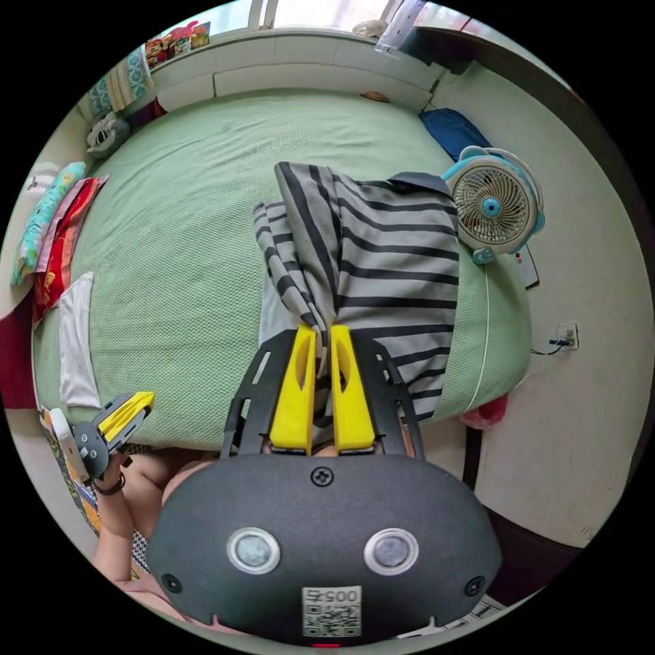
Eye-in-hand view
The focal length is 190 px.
Operator: Please tell me whether the spot at pixel (320,499) or the spot at pixel (263,198) is farther from the camera.
A. the spot at pixel (263,198)
B. the spot at pixel (320,499)
Robot: A
Operator: Please tell me whether the spot at pixel (335,463) or the spot at pixel (197,311) is farther from the camera.
A. the spot at pixel (197,311)
B. the spot at pixel (335,463)
Robot: A
Operator: What distance separates the spot at pixel (175,430) from the camera?
A. 25.4 cm
B. 111.8 cm
C. 53.3 cm
Robot: A
Operator: Report the depth value at the spot at pixel (177,238).
A. 28.7 cm
B. 78.2 cm
C. 47.4 cm
Robot: A
